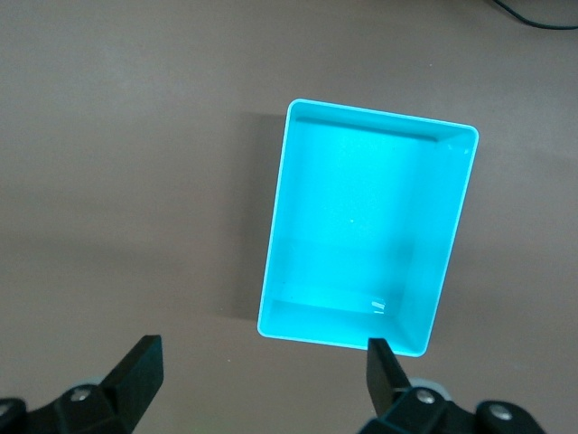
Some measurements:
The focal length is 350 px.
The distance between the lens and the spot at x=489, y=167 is 54.2 centimeters.
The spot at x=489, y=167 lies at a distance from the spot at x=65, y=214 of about 67.8 centimeters.
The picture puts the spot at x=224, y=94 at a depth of 52.3 centimeters.
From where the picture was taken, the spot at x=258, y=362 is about 60.5 centimeters away.
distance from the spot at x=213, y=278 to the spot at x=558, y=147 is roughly 58.3 centimeters
